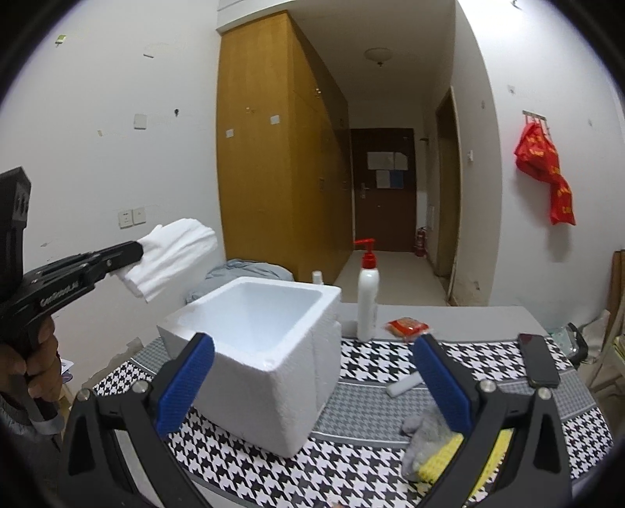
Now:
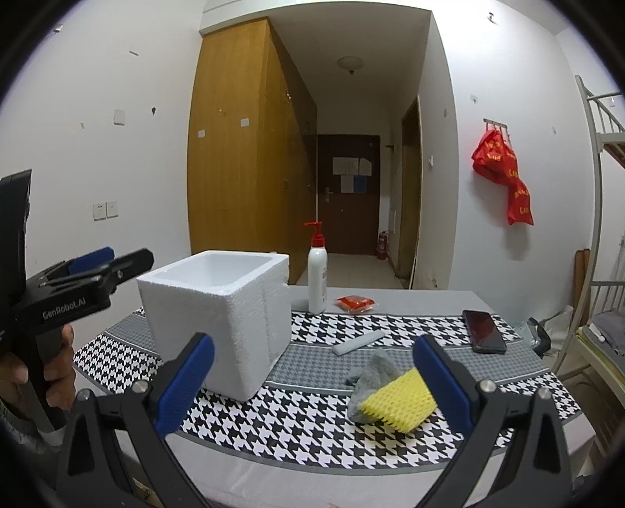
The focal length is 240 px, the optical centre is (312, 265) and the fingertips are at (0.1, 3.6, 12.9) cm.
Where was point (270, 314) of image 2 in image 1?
[320, 365]
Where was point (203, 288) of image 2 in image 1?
[243, 356]
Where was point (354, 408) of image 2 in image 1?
[410, 466]
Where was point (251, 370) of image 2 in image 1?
[297, 430]
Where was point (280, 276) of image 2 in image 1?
[332, 317]
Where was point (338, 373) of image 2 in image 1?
[391, 420]
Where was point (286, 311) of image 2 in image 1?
[336, 352]
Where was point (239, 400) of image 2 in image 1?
[282, 455]
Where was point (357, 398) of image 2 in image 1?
[413, 454]
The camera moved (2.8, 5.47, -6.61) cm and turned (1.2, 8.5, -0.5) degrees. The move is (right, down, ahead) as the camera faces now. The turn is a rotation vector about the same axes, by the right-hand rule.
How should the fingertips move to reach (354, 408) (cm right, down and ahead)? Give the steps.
In image 1: (410, 466)
Lens distortion: too large to triangulate
Depth ≈ 25.9 cm
Right of the camera ≈ 5.3 cm
Down from the camera ≈ 17.9 cm
Offset = (right, down, depth) - fingertips = (5.3, 17.9, 25.9) - (0.1, 3.6, 12.9) = (5.2, 14.3, 13.0) cm
Between the fingers? no
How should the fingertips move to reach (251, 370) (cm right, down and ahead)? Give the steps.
In image 1: (297, 430)
Lens distortion: too large to triangulate
Depth ≈ 27.8 cm
Right of the camera ≈ -7.8 cm
Down from the camera ≈ 13.3 cm
Offset = (right, down, depth) - fingertips = (-7.8, 13.3, 27.8) - (0.1, 3.6, 12.9) = (-7.9, 9.7, 14.9) cm
Between the fingers? no
